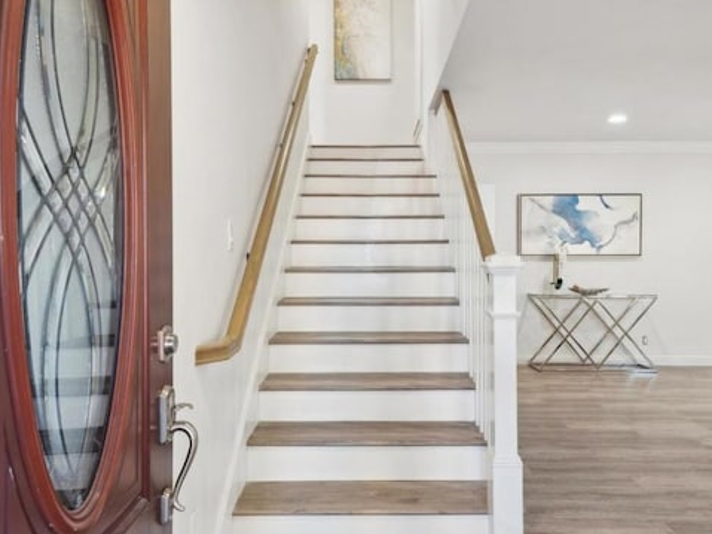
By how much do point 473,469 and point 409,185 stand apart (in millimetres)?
2744

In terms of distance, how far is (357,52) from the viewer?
6669 millimetres

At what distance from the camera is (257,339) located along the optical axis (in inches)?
111

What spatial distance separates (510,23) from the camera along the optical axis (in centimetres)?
301

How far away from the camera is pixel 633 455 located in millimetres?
3474

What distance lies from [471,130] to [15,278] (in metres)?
5.51

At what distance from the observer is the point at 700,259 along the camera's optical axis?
20.5ft

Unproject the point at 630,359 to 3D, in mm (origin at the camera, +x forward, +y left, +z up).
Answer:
(6196, -3016, -1010)

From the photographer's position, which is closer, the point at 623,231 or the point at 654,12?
the point at 654,12

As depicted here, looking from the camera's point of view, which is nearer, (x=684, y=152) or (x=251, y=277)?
(x=251, y=277)

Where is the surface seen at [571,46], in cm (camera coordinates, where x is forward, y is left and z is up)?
(339, -130, 133)

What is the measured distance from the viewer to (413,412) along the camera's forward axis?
2.80 meters

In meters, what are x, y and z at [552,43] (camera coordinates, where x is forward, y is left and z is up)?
(3.34, -1.17, 1.32)

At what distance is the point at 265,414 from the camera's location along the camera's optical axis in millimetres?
2801

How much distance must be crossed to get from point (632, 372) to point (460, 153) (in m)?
3.82

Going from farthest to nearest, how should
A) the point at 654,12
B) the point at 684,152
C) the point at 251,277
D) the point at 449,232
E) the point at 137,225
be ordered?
the point at 684,152
the point at 449,232
the point at 654,12
the point at 251,277
the point at 137,225

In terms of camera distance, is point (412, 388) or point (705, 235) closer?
point (412, 388)

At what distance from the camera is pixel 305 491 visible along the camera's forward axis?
2.47m

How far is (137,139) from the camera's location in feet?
3.33

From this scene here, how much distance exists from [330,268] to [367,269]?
9.7 inches

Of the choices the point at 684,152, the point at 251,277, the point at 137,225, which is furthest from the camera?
the point at 684,152

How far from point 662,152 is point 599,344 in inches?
88.3

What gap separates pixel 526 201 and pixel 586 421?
2839mm
